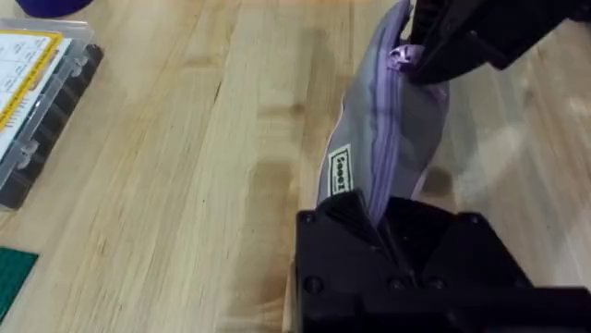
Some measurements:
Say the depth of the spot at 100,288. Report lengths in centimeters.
25.4
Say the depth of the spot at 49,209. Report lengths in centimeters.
28.4
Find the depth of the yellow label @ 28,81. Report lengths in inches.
12.0
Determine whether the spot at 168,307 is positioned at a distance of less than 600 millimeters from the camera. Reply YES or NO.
YES.
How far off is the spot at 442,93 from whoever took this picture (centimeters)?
21.7
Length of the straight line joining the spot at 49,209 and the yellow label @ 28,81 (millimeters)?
120
